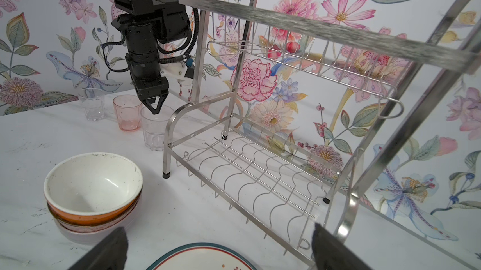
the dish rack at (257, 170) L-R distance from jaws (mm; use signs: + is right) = +111
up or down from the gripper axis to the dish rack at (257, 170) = down
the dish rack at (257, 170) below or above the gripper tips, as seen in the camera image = above
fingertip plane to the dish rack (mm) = 339
